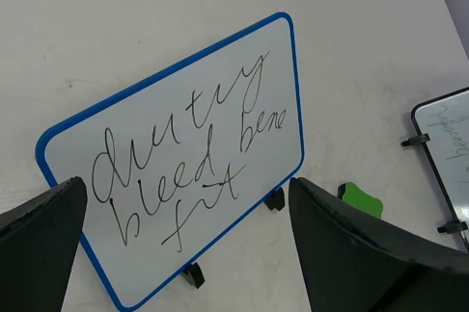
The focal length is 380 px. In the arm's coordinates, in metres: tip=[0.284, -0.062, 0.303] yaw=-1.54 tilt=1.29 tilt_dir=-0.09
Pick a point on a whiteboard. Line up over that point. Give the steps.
Whiteboard: at (178, 155)
Spot straight below the gripper: (103, 241)
Error right in the picture ≈ 0.056 m
Error up in the picture ≈ 0.080 m
Picture right, in the arm's axes = (cos(yaw), sin(yaw)) = (cos(-1.54), sin(-1.54)) = (0.031, -1.000)
Picture up, in the arm's axes = (-sin(yaw), cos(yaw)) = (1.000, 0.031)
Move = error right × picture right + error up × picture up = 0.056 × (0.031, -1.000) + 0.080 × (1.000, 0.031) = (0.082, -0.054) m
Goal = tip + move = (0.284, -0.062) + (0.082, -0.054) = (0.366, -0.116) m
Length of the move = √(0.082² + (-0.054)²) = 0.098 m
Already lined up (within 0.02 m)? 0.098 ≥ 0.02, so no
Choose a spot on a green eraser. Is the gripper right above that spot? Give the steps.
Green eraser: at (349, 192)
Spot straight below the gripper: (103, 241)
Error right in the picture ≈ 0.346 m
Error up in the picture ≈ 0.097 m
Picture right, in the arm's axes = (cos(yaw), sin(yaw)) = (cos(-1.54), sin(-1.54)) = (0.031, -1.000)
Picture up, in the arm's axes = (-sin(yaw), cos(yaw)) = (1.000, 0.031)
Move = error right × picture right + error up × picture up = 0.346 × (0.031, -1.000) + 0.097 × (1.000, 0.031) = (0.108, -0.343) m
Goal = tip + move = (0.284, -0.062) + (0.108, -0.343) = (0.392, -0.405) m
Length of the move = √(0.108² + (-0.343)²) = 0.360 m
Lined up (within 0.02 m)? 0.360 ≥ 0.02, so no
